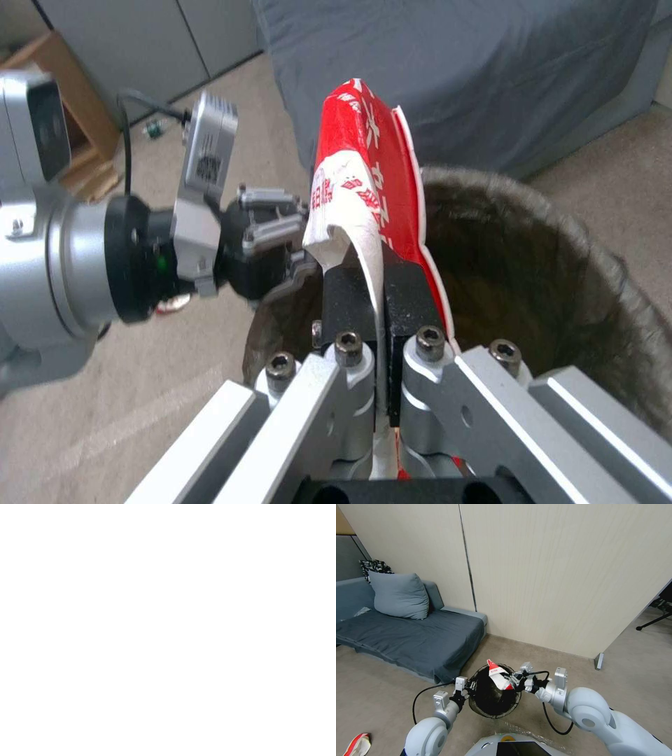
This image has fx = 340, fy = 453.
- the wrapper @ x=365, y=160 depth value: 14.7 cm
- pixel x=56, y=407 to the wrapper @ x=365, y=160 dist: 105.9 cm
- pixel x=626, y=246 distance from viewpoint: 63.2 cm
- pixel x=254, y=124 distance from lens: 145.6 cm
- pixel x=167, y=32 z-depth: 158.9 cm
